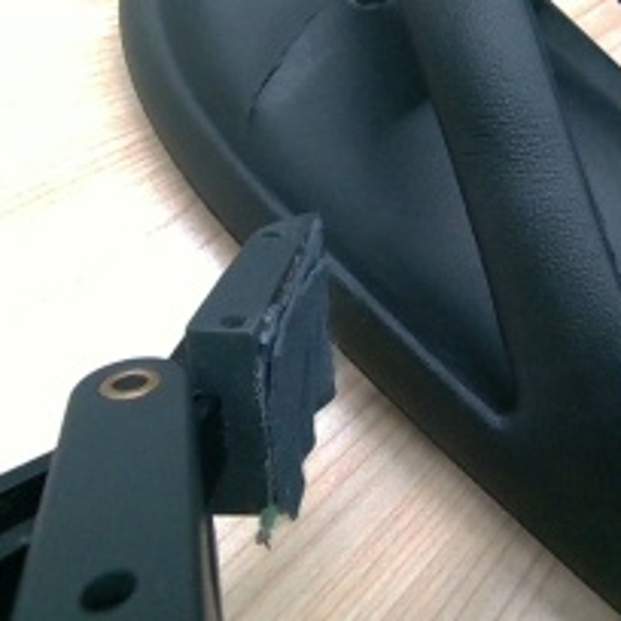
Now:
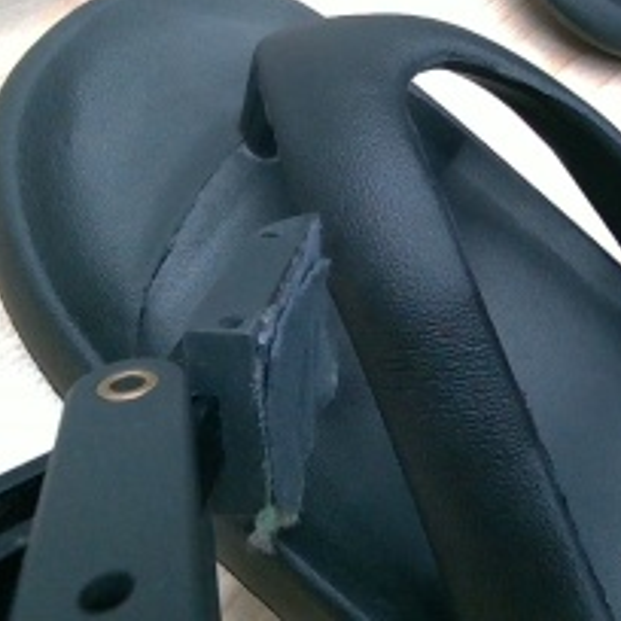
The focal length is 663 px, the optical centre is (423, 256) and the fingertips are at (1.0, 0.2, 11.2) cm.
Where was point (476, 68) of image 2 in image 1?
out of view
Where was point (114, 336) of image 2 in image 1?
[229, 128]
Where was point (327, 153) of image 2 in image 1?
out of view
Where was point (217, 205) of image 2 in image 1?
[320, 37]
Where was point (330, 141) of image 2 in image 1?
out of view
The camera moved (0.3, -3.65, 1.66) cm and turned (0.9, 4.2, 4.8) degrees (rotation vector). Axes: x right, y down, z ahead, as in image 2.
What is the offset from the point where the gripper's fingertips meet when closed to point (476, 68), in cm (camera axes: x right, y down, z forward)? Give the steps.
Match in image 1: out of view, so can't triangulate
Estimated depth ≈ 12.5 cm
Right of the camera = (x - centre x) * depth / focal length = (476 - 423) * 12.5 / 663 = 1.0 cm
Down from the camera = (y - centre y) * depth / focal length = (68 - 256) * 12.5 / 663 = -3.5 cm
Offset = (right, down, depth) - fingertips = (1.0, -3.5, 12.5) - (1.0, 0.2, 11.2) = (0.0, -3.7, 1.3) cm
Between the fingers? no
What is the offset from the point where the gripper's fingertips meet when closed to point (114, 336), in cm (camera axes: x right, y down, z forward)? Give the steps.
Match in image 1: (229, 128)
Lens distortion: small
With the camera's turn undone = (229, 128) rotated by (-0.9, -4.2, -4.8) degrees = (166, 155)
Shift in y = 155 - 336 = -181 px
Pixels from centre = 155 - 256 = -101 px
Depth = (focal length * move down - pixels from centre * move ahead) / shift = (663 * (-3.65) - (-101) * 1.66) / (-181) = (-2419.95 - (-167.66)) / (-181) = -2252.29 / (-181) = 12.4 cm
Right of the camera = (x - centre x) * depth / focal length = (114 - 423) * 12.4 / 663 = -5.8 cm
Down from the camera = (y - centre y) * depth / focal length = (336 - 256) * 12.4 / 663 = 1.5 cm
Offset = (right, down, depth) - fingertips = (-5.8, 1.5, 12.4) - (1.0, 0.2, 11.2) = (-6.8, 1.3, 1.2) cm
Between the fingers? no
